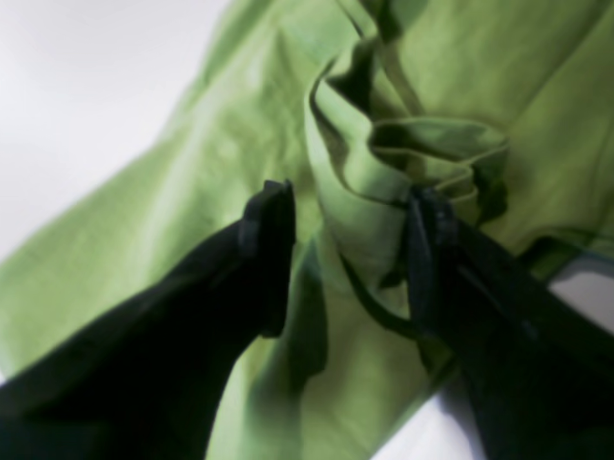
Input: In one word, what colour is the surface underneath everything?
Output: White
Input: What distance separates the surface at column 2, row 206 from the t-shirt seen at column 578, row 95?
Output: Approx. 285 mm.
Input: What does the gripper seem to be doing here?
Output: It seems to be pinching and handling a piece of fabric.
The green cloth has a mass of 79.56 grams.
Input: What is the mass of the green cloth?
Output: The green cloth has a mass of 79.56 grams.
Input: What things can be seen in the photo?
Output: A crumpled green cloth and two dark gripper fingers are in view, over a pale surface.
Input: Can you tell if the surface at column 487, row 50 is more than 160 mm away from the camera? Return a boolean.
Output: False
